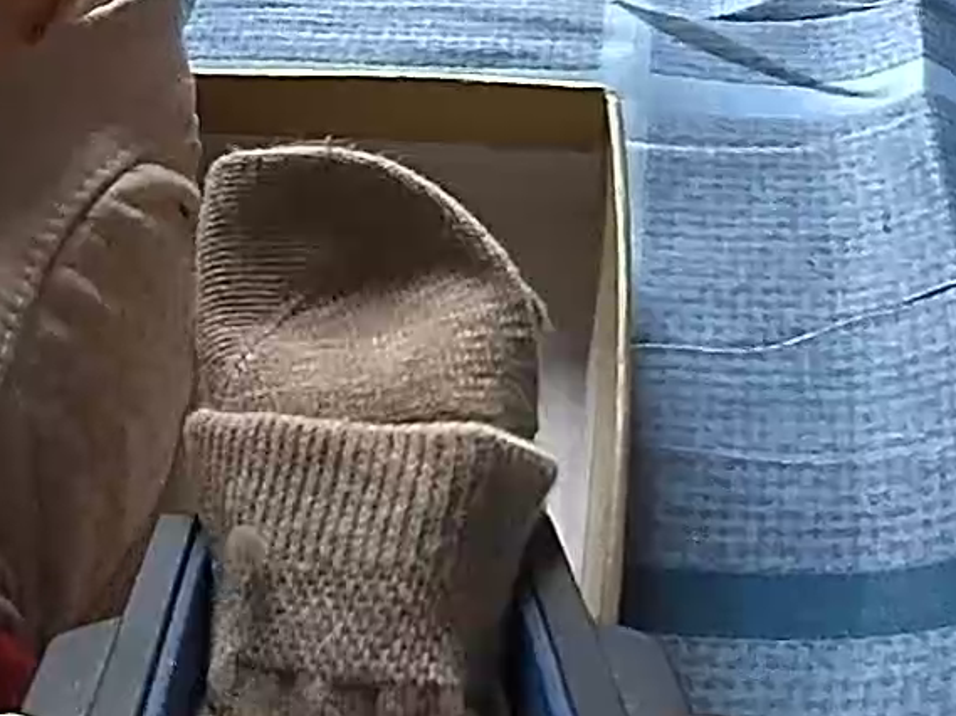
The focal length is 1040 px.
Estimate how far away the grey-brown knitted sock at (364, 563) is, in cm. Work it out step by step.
Actual span ≈ 3.1 cm
Edge pixels: (215, 554), (519, 573)
Span in the image = √((519 - 215)² + (573 - 554)²) = 305 px
Depth = focal length · actual span / span in the image = 1040 · 3.1 / 305 = 10.6 cm
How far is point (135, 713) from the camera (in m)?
0.08
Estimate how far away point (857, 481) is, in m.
0.12
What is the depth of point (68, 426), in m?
0.12
